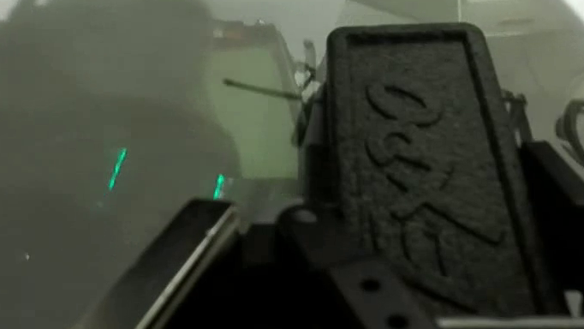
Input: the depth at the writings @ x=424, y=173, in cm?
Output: I'd say 15.7 cm.
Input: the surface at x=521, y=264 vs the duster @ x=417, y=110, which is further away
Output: the duster @ x=417, y=110
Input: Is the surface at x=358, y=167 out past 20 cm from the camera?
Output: no
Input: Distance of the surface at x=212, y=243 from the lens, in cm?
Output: 11.4 cm from the camera.
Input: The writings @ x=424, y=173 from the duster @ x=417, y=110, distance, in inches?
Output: Somewhere around 0.8 in.
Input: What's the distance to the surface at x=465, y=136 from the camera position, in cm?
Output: Somewhere near 16.4 cm.
